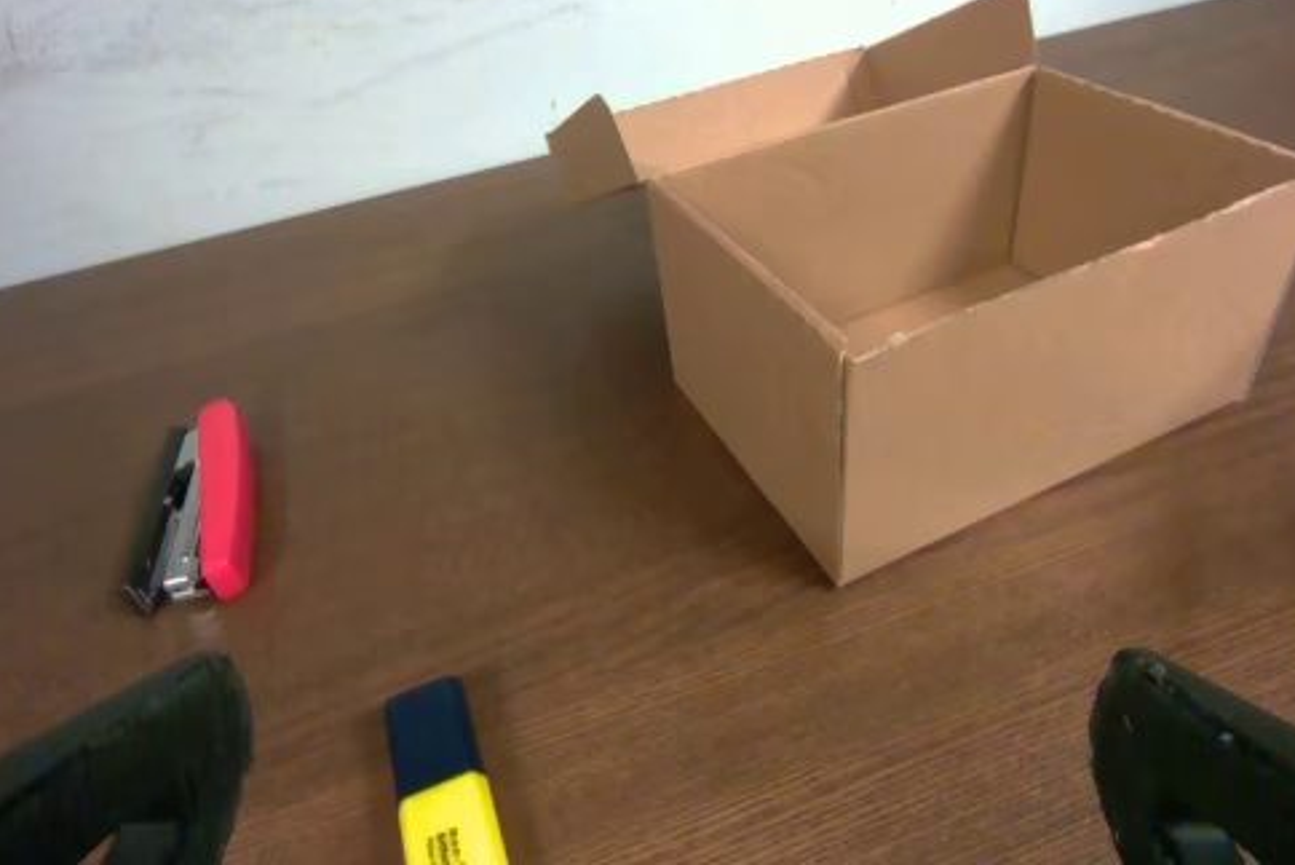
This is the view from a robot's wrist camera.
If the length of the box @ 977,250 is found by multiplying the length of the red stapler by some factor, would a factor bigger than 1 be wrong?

No

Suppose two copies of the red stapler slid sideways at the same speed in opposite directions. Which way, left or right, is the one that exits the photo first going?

Left

